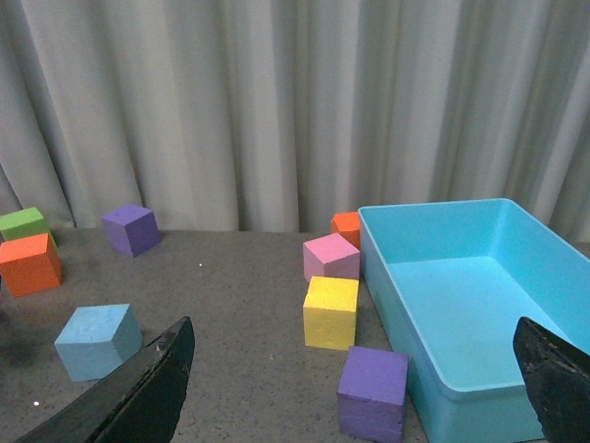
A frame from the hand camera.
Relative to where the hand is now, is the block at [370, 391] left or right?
With respect to the fingers, the block at [370, 391] is located on the right.

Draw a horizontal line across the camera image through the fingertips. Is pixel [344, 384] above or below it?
In the camera image, pixel [344, 384] is below the fingertips.

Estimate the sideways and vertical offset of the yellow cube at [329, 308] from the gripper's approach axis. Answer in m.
To center the yellow cube at [329, 308] on the tool axis, the gripper moves 0.008 m right and 0.211 m down.

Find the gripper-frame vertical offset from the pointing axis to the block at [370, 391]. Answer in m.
The gripper's vertical error to the block at [370, 391], expressed in its own frame, is 0.217 m down.

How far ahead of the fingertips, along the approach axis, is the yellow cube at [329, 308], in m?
Along the tool axis, the yellow cube at [329, 308] sits beyond the tool tip by 0.259 m.

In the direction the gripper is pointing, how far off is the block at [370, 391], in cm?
The approach-axis offset between the TCP and the block at [370, 391] is 15.4 cm.

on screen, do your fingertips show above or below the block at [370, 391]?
In the camera image, the fingertips are above the block at [370, 391].

